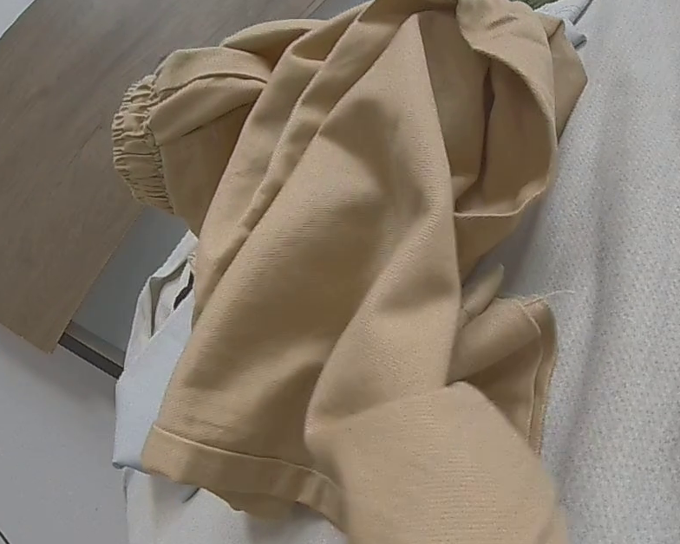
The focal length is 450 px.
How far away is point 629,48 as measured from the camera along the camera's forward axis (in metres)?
0.169

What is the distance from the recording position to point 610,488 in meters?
0.078

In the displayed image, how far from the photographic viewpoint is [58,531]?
2.521ft

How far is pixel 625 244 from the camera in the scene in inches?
4.50

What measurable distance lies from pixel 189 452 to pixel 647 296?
0.131 meters

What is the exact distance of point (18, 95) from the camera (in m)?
0.657

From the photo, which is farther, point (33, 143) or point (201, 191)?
point (33, 143)

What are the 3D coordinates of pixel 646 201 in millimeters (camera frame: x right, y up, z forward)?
(91, 24, 117)

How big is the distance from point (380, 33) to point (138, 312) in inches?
24.12

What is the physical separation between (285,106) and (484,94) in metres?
0.069

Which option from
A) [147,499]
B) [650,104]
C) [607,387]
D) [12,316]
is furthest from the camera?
[12,316]

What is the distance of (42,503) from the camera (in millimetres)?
758

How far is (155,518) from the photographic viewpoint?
24.6 centimetres

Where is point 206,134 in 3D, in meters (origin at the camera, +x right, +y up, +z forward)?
(-0.058, 0.061, 0.195)

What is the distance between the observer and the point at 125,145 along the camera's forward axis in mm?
207

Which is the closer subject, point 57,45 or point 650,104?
point 650,104

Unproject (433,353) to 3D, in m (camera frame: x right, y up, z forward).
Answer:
(0.020, -0.017, 0.093)

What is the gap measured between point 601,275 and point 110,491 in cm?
100.1

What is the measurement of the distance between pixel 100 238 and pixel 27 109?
0.253 metres

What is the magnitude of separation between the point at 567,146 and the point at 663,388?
4.40 inches

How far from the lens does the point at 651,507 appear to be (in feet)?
0.226

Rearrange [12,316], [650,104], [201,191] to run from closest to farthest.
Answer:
[650,104]
[201,191]
[12,316]

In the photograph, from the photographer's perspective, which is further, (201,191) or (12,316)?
(12,316)
